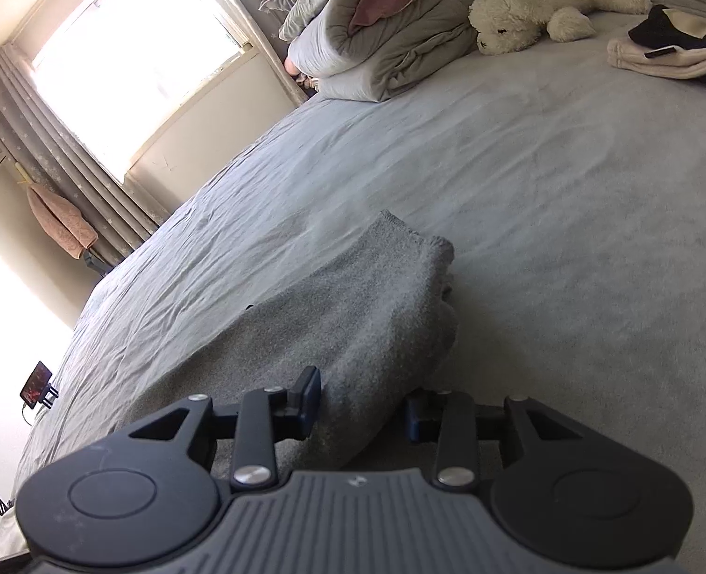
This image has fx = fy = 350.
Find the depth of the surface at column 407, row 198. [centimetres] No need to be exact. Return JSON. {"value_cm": 28}
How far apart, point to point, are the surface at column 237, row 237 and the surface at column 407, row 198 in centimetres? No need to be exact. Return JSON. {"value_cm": 29}
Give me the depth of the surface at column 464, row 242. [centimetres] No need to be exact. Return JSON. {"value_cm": 21}
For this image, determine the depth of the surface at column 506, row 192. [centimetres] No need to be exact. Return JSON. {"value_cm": 21}
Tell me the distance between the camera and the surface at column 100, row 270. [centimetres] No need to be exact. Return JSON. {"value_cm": 213}
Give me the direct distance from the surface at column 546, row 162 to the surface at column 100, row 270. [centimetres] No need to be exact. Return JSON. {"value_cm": 282}
